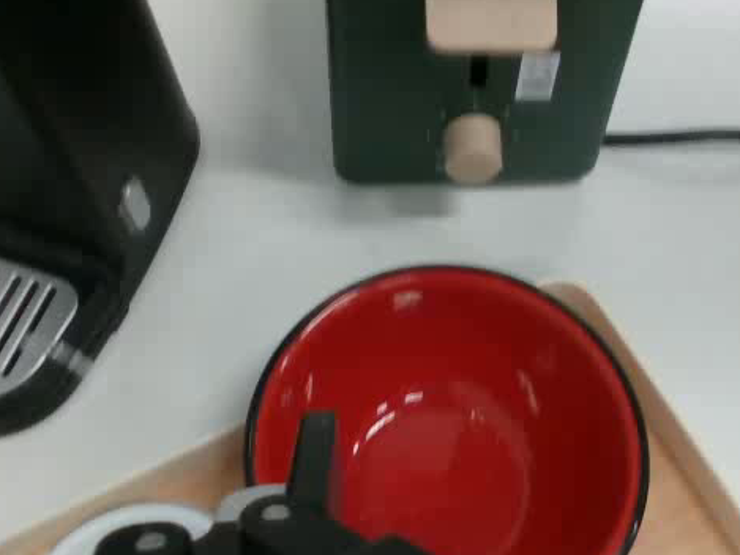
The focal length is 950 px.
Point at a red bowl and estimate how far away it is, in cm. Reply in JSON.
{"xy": [447, 412], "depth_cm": 42.5}
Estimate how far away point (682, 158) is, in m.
0.501
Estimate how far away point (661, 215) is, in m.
0.486
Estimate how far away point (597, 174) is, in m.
0.497
